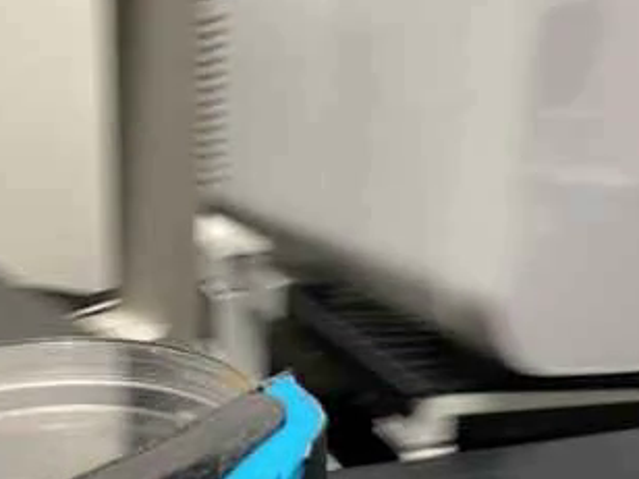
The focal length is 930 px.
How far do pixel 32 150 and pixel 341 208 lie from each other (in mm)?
682

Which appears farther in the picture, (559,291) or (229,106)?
(229,106)

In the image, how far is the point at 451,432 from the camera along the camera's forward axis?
0.359 meters

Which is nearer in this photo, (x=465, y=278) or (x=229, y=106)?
(x=465, y=278)

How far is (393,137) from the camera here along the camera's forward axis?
0.382 meters

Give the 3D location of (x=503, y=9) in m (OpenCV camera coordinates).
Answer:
(0.062, -0.077, 0.324)

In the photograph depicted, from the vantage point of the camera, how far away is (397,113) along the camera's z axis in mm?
378

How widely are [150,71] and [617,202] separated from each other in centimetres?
17.8

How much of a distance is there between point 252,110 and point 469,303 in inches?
7.92

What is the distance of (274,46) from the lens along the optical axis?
0.477 meters

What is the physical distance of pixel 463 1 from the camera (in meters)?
0.337

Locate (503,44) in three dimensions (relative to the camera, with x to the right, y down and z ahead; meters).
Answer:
(0.062, -0.066, 0.327)

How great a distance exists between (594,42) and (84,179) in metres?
0.801

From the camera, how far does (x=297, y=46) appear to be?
456mm

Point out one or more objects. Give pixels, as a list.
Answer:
- dish [17,405]

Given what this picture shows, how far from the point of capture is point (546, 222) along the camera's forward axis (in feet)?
1.134

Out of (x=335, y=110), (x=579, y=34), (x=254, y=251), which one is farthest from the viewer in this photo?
(x=254, y=251)

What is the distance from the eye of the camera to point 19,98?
1.000m
